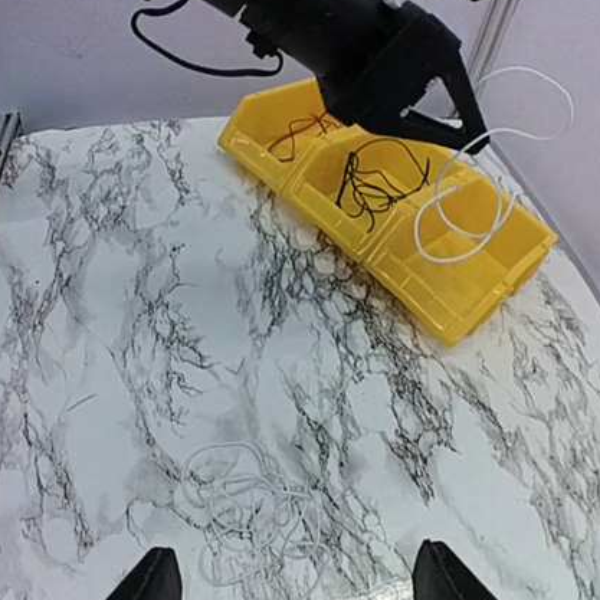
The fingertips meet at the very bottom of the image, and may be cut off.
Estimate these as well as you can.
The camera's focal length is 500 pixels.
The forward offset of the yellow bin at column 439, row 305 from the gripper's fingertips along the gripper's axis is 34 centimeters.
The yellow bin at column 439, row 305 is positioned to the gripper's right.
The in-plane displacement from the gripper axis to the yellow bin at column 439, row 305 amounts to 13 centimeters to the right and 9 centimeters down.
